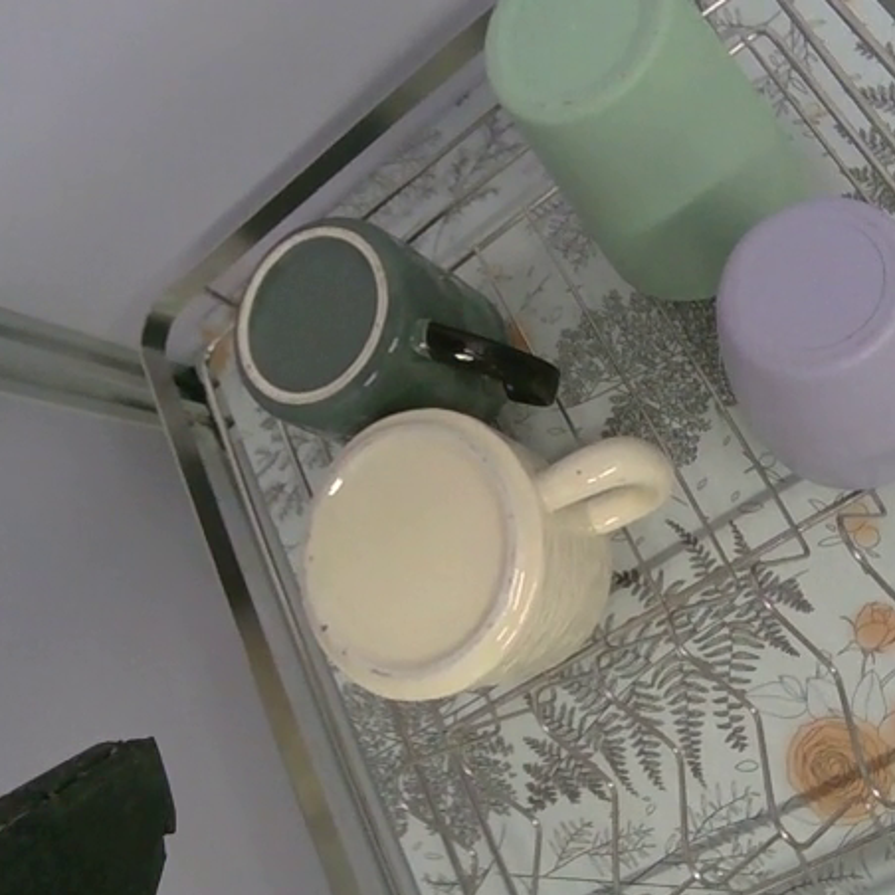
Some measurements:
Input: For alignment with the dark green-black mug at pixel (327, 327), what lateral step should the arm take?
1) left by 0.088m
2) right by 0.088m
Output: 1
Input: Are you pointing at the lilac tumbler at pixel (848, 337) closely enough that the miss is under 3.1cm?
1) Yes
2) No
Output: 2
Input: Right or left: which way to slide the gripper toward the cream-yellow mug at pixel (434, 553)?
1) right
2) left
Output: 2
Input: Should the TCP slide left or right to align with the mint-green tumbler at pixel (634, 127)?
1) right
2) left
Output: 1
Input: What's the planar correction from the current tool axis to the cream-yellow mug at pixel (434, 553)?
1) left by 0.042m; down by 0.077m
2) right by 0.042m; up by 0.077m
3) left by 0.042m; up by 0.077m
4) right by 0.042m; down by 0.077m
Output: 1
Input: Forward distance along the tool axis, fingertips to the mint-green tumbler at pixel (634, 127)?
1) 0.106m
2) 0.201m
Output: 2
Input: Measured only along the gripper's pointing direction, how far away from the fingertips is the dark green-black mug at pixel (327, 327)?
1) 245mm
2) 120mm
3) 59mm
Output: 1
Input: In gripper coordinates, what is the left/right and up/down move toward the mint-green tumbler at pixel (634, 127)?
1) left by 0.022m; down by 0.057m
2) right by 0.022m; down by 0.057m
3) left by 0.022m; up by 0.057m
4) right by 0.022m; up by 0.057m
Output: 4
